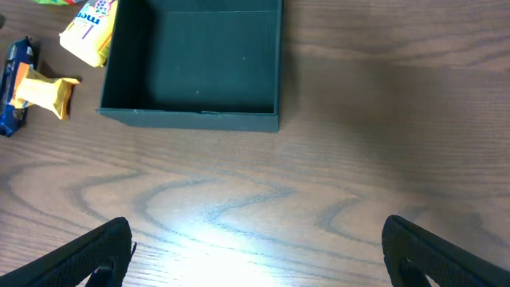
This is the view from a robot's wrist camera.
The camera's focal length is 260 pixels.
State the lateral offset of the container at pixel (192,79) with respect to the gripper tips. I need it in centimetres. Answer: left by 8.7 cm
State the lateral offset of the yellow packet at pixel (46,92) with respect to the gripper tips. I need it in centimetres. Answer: left by 28.1 cm
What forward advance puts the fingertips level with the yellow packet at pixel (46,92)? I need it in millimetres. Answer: 270 mm
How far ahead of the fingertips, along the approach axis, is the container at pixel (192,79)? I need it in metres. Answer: 0.294 m
